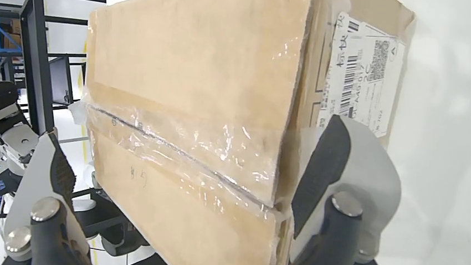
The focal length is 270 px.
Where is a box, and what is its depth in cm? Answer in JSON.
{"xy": [220, 110], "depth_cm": 18.3}
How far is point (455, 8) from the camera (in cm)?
18.7
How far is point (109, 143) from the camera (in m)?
0.329
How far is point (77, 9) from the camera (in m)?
2.454
